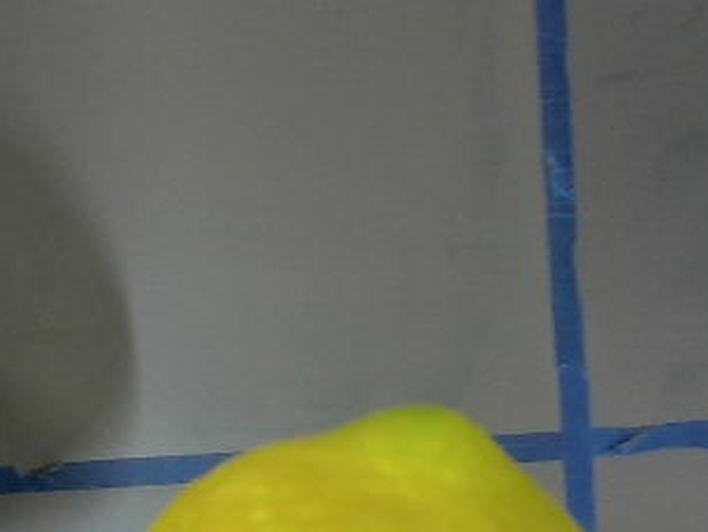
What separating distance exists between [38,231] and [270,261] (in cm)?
7.9

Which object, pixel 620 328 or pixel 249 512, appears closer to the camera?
pixel 249 512

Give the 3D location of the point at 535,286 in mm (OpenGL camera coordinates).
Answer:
(60, -7, -363)

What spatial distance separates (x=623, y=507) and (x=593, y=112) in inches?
5.24

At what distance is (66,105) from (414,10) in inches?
4.67

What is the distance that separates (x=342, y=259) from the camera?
0.360m

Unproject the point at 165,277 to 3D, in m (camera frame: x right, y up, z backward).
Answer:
(-0.063, -0.004, -0.358)

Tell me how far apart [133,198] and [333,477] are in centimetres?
23.6

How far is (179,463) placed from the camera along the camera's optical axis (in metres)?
0.363

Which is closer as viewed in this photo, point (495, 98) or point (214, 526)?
point (214, 526)

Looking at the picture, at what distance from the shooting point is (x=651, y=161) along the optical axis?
36.1 cm

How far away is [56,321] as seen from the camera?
0.358m

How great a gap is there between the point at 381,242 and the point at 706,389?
0.119 m

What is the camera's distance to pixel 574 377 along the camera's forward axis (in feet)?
1.200

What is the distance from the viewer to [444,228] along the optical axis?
14.18 inches

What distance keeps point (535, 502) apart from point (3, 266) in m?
0.257

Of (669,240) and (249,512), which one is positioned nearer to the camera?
(249,512)

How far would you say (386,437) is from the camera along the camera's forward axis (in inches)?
5.68

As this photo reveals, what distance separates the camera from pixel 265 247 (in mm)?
359

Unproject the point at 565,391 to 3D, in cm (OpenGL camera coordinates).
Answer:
(7.1, -4.2, -36.6)

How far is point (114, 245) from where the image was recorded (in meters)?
0.357
